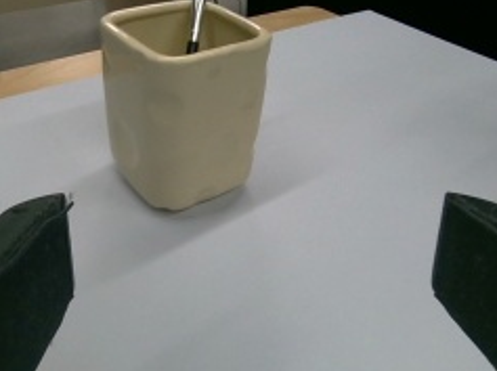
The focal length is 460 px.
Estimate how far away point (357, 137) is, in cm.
38.1
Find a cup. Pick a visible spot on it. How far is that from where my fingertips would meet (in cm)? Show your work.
Where the fingertips would meet: pixel (244, 220), depth ≈ 11.4 cm
Cup: pixel (185, 118), depth ≈ 24.5 cm
Ahead = object depth - fingertip depth = 24.5 - 11.4 = 13.1 cm
Right of the fingertips ≈ -2.1 cm
Down from the fingertips ≈ -4.6 cm
Straight-line distance = √(ahead² + right² + down²) = √(13.1² + (-2.1)² + (-4.6)²) = 14.0 cm
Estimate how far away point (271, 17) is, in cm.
65.0
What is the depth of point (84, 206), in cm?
29.8
